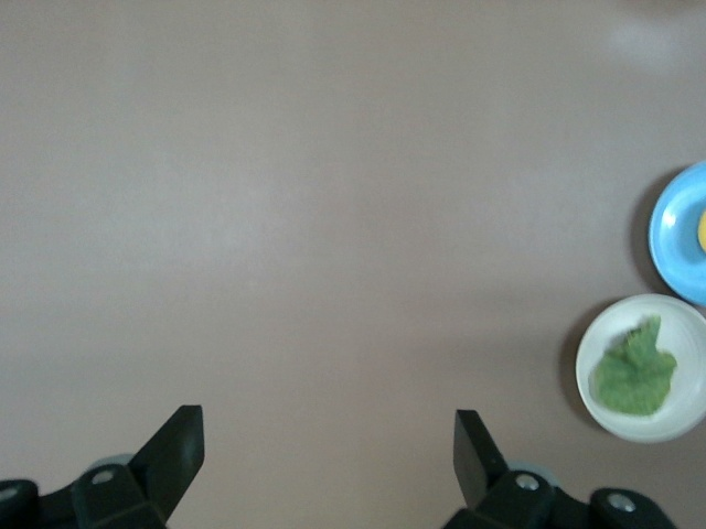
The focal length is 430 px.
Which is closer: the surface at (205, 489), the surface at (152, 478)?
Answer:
the surface at (152, 478)
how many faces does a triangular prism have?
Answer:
A triangular prism has five faces.
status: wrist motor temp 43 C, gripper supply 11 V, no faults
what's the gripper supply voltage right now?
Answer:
The gripper supply is at 11 V.
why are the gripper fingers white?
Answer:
They aren't white, the gripper fingers are black.
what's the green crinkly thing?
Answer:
A leafy green, looks like lettuce
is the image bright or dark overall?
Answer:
Fairly bright, soft lighting
